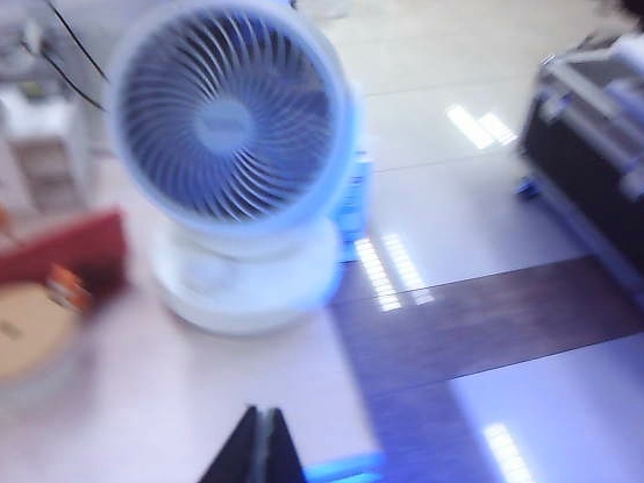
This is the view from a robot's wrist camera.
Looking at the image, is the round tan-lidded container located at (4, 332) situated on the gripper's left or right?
Left.

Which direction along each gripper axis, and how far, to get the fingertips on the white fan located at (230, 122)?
Left 6.1 cm; down 6.5 cm; forward 32.9 cm.

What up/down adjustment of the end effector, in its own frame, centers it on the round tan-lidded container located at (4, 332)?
Down 23.1 cm.

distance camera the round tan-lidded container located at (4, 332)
Roughly 44.7 cm.

